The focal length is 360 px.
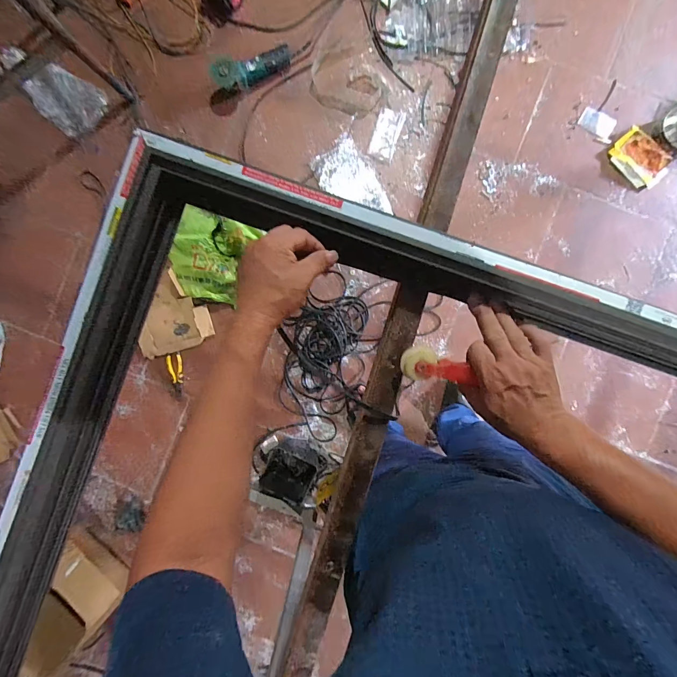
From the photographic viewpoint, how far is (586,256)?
126.3 cm

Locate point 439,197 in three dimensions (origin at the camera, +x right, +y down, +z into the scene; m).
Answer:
(0.127, -0.178, 0.450)

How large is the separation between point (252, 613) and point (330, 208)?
57.36 inches

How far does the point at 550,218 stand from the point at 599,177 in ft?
0.696

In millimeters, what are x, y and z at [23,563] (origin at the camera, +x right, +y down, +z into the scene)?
(-367, 262, 414)

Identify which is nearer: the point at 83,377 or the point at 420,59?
the point at 83,377

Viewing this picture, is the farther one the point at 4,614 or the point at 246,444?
the point at 4,614

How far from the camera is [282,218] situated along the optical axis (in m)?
0.420

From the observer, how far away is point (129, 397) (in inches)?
50.88

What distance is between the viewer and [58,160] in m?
1.322

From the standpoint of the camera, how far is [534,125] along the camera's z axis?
1263mm

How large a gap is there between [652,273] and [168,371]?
5.727ft

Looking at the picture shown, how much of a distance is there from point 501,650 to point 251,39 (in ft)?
5.520

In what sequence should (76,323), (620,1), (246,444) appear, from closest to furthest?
(246,444) < (76,323) < (620,1)

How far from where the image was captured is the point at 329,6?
4.160 ft

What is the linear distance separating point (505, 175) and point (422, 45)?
0.543 metres

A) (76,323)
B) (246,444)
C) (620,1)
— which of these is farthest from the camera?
(620,1)

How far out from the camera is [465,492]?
390mm

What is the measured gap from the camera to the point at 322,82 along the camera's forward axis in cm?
127.3

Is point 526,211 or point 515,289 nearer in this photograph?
point 515,289

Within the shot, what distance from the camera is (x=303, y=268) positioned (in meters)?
0.385

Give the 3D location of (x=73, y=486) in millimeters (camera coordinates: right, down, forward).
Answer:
(-336, 188, 452)

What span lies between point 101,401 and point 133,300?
13.1cm
